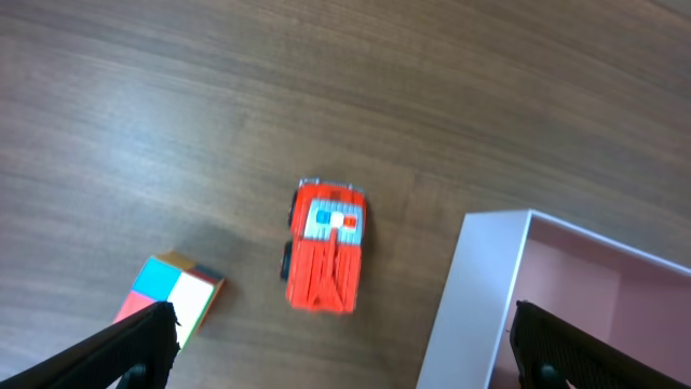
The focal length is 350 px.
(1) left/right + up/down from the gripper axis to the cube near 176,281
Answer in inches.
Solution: 4.6 left / 3.4 down
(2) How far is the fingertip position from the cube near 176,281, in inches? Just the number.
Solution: 7.4
